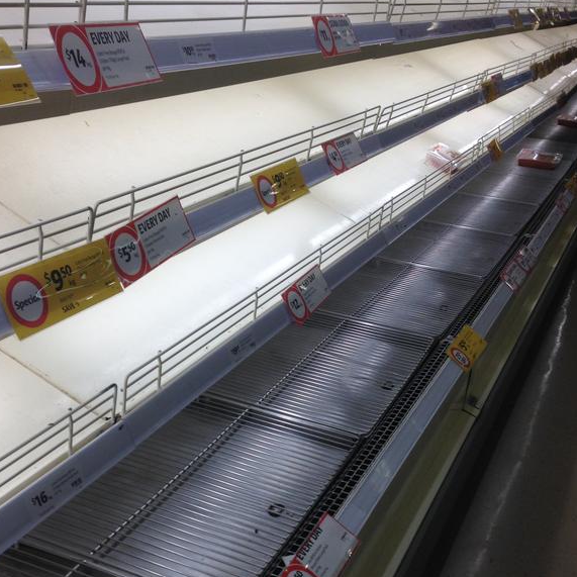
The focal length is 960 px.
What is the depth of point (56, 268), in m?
1.047
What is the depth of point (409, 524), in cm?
153.6
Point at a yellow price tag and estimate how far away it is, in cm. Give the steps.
Location: (58, 287)
Edges: (4, 309), (111, 264)
Size in pixels = √((111 − 4)² + (309 − 264)²) = 116 px
Real size ≈ 12.7 cm
Depth = focal length × real size ÷ size in pixels = 960 × 12.7 ÷ 116 = 105.1 cm
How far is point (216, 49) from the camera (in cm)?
123.1
